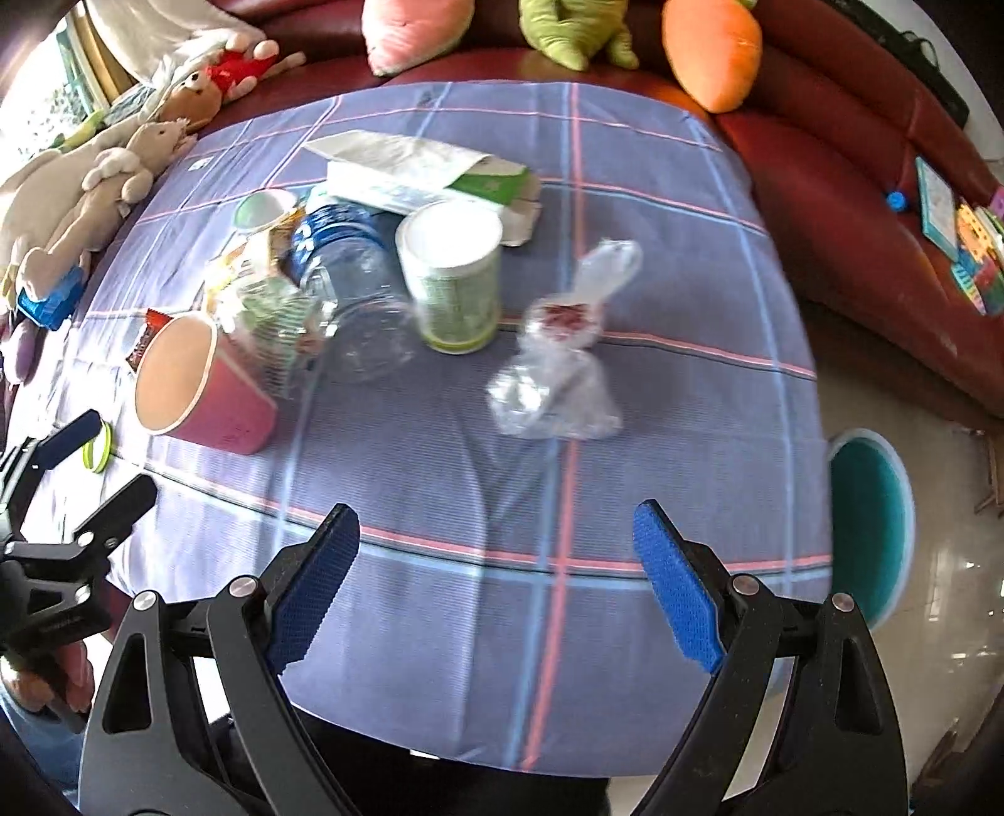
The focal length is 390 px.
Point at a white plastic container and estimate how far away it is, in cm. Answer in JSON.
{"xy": [447, 241], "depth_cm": 17.4}
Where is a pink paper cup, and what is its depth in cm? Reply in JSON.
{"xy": [196, 395], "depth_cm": 15.0}
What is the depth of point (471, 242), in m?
0.174
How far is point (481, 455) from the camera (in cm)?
22.3
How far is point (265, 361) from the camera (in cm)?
19.6
